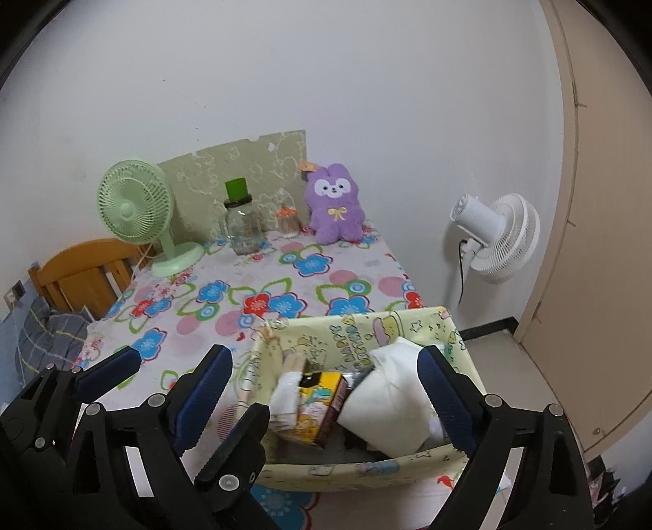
The yellow cartoon-print fabric bin and the white floor fan @ (503, 230) differ in depth, and the closer of them is the yellow cartoon-print fabric bin.
Width-wise, the purple plush bunny comes in at 0.12m.
In this photo, of the green desk fan @ (134, 195) and the purple plush bunny, the one closer to the camera is the green desk fan.
